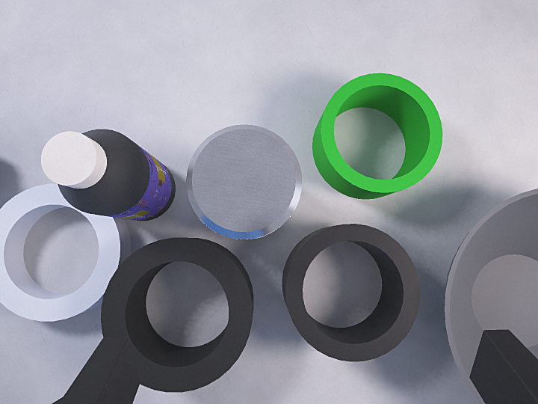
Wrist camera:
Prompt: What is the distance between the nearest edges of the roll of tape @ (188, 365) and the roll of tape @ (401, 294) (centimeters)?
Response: 2.5

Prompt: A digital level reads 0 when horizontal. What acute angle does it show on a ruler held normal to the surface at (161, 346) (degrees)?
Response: 0

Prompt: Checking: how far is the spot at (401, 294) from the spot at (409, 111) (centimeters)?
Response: 15.0

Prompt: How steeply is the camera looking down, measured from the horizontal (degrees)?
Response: 84

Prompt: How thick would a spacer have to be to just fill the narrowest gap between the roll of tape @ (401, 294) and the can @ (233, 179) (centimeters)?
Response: 2.3

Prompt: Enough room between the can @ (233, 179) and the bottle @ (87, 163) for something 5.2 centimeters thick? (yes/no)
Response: No.

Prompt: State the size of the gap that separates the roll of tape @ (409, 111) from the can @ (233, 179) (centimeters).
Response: 3.5

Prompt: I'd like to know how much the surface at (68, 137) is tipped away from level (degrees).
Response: 0

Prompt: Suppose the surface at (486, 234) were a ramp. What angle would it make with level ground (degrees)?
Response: 48

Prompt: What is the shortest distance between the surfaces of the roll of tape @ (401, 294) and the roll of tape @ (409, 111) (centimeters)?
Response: 2.6

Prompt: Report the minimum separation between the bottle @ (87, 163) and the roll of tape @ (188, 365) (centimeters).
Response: 2.4

